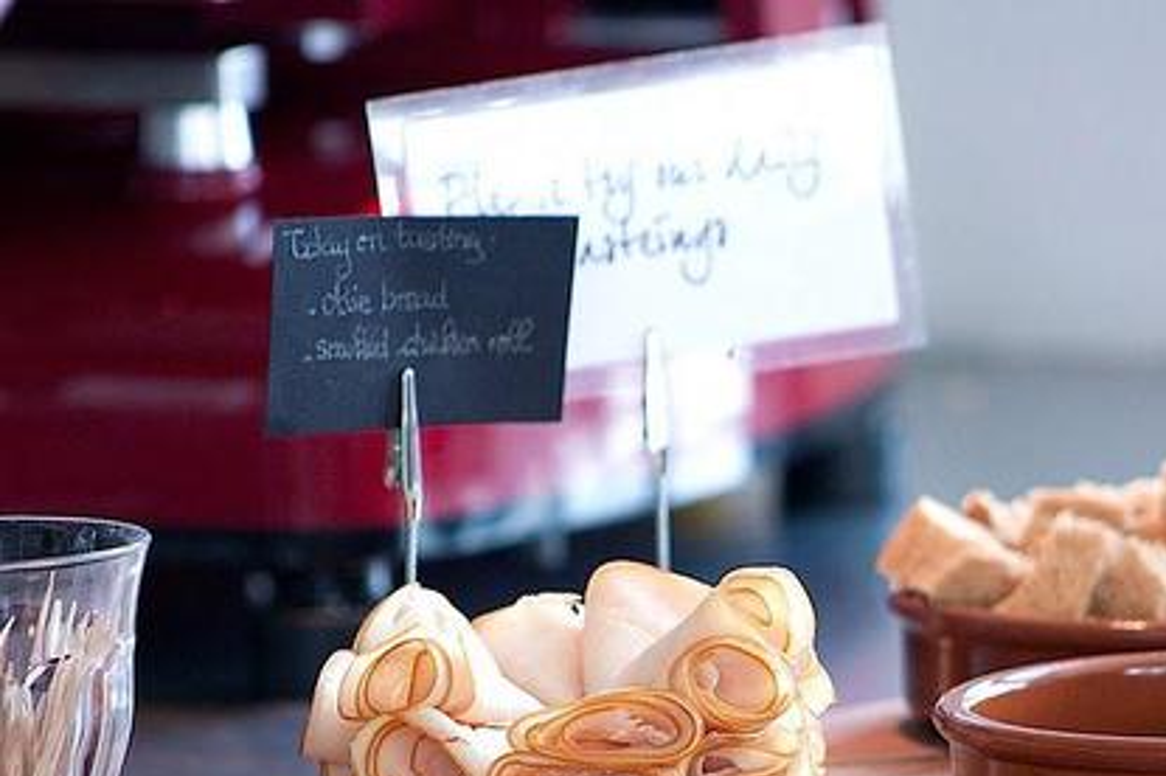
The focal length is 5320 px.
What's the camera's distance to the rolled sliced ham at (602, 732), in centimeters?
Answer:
117.7 centimeters
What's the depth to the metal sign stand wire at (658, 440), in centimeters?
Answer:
137.3 centimeters
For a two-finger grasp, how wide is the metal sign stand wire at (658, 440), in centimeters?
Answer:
0.6 centimeters
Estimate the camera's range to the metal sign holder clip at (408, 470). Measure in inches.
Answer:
50.3 inches
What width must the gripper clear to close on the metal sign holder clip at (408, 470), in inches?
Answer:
0.3 inches
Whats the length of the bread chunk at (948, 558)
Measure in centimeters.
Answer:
3.6 centimeters
